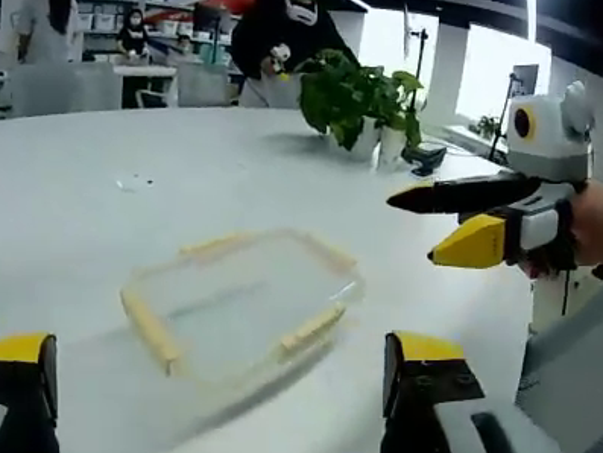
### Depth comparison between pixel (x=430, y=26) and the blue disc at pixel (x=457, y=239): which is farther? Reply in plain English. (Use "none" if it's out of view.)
none

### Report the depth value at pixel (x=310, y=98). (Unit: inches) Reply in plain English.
The camera is separated from pixel (x=310, y=98) by 32.4 inches.

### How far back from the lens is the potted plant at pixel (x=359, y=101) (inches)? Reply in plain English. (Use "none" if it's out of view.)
The distance from the camera to the potted plant at pixel (x=359, y=101) comes out to 30.3 inches.

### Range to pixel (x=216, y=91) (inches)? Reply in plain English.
Seen from the camera, pixel (x=216, y=91) lies at a depth of 105.0 inches.

